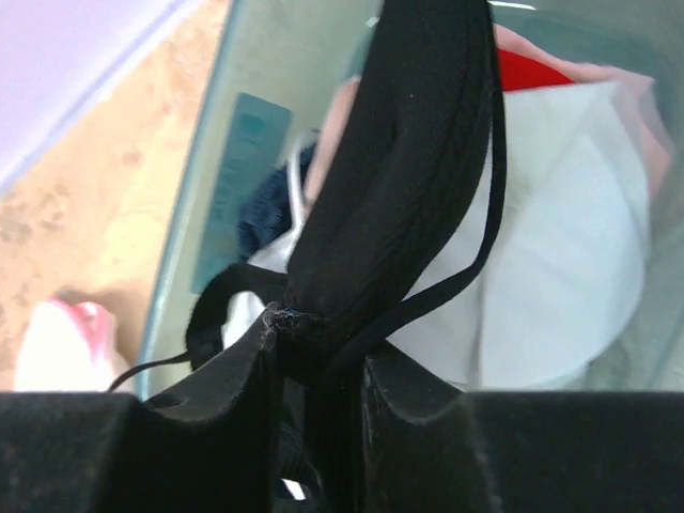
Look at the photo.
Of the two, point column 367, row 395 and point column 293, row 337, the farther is point column 293, row 337.
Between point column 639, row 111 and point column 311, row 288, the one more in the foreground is point column 311, row 288.
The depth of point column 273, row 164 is 0.286 m.
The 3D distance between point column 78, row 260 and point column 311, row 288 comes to 0.398 m.
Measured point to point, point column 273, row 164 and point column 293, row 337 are 0.191 m apart.
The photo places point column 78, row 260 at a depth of 0.433 m.
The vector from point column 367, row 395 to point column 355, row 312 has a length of 0.036 m.
